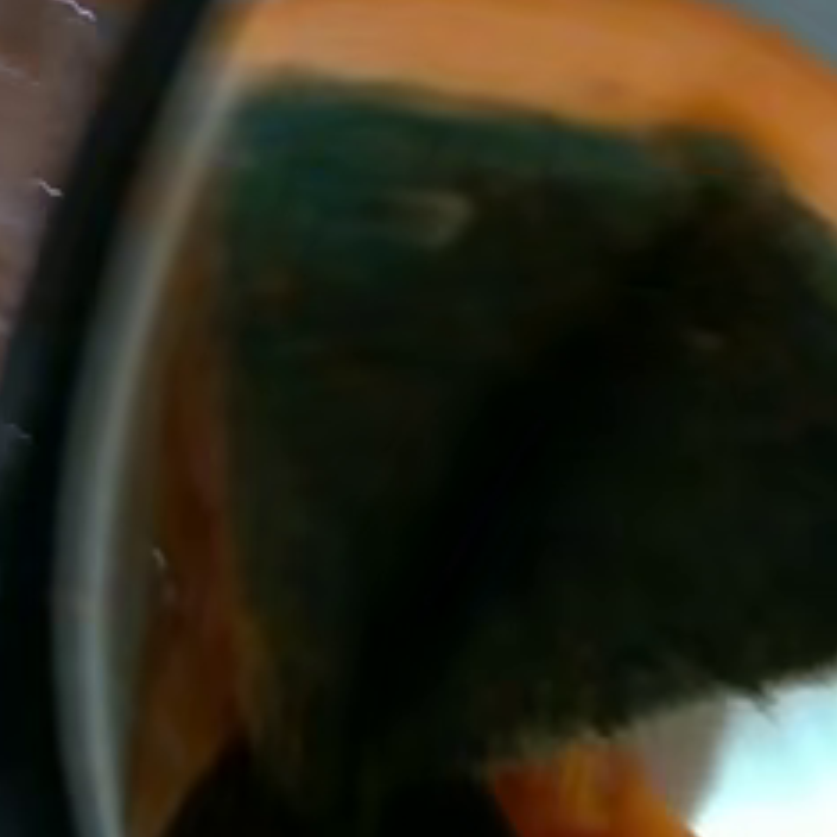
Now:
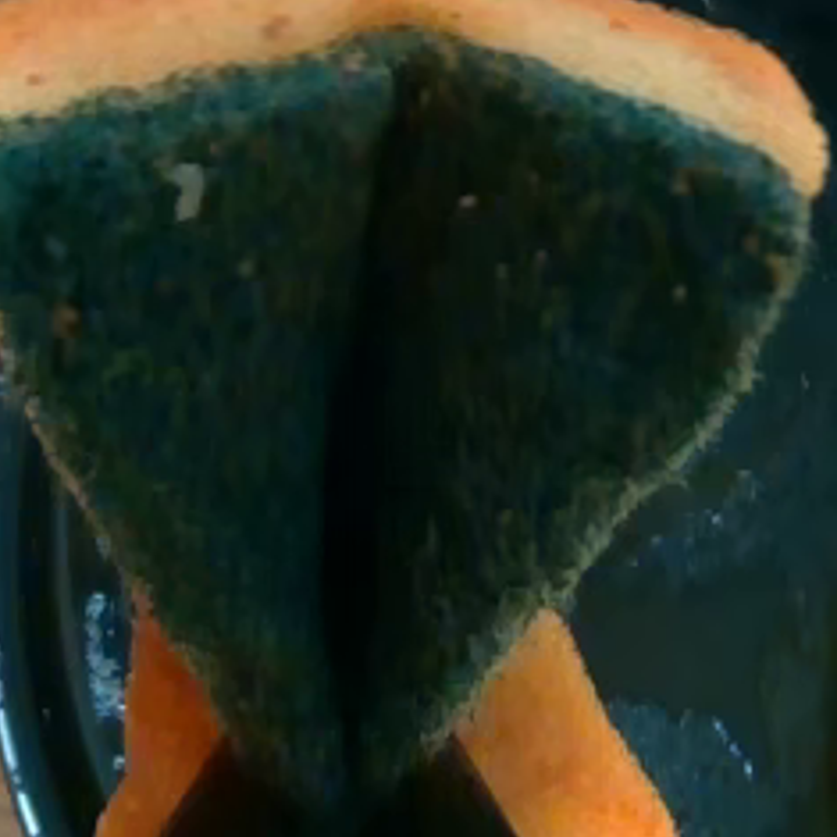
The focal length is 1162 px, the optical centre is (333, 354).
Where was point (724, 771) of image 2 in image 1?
out of view
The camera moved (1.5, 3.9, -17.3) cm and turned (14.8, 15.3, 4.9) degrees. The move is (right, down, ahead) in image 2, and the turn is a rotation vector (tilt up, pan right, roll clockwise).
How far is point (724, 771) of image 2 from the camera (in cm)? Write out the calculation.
Same point in image 1: out of view, so can't triangulate
Depth by eye: about 29.2 cm
